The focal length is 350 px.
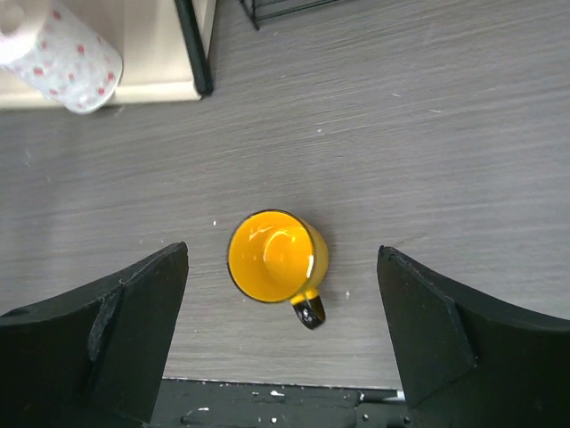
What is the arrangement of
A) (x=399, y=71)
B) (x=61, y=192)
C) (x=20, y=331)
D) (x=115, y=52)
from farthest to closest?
1. (x=61, y=192)
2. (x=115, y=52)
3. (x=399, y=71)
4. (x=20, y=331)

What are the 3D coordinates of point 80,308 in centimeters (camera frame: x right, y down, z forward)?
(-4.7, 2.1, 7.8)

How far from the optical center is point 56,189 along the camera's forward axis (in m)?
0.529

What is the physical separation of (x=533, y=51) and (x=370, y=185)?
21.8 centimetres

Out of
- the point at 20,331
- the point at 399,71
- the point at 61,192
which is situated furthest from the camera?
the point at 61,192

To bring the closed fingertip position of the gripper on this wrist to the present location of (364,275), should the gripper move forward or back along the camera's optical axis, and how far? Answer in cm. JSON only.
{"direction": "forward", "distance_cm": 23.0}

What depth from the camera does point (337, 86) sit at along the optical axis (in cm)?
42.0

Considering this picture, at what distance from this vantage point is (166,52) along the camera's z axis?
0.473 m

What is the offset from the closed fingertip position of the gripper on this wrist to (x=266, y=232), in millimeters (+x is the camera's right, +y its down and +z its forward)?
(-19, 2, 232)

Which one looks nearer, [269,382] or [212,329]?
[269,382]

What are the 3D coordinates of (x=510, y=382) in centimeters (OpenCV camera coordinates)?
(4.0, 3.0, 6.2)

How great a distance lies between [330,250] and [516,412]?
1.083 feet

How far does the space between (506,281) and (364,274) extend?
0.448 ft

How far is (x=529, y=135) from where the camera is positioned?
0.351m

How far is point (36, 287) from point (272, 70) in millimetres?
463

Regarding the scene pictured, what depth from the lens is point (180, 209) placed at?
459 millimetres

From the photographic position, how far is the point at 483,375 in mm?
69

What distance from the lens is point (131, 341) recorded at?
9.8 cm

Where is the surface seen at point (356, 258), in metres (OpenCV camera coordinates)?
(0.077, 0.049, 0.384)

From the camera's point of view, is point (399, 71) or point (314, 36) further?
point (314, 36)

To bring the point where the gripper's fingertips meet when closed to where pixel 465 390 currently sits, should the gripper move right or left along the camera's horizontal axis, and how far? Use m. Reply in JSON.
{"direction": "right", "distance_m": 0.042}

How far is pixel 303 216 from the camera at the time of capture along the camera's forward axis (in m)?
0.409

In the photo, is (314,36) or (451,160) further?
(314,36)

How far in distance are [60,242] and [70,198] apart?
6.6cm

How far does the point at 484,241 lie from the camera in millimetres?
350

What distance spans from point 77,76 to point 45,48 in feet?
0.152

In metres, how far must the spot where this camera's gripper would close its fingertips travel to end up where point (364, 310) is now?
0.256
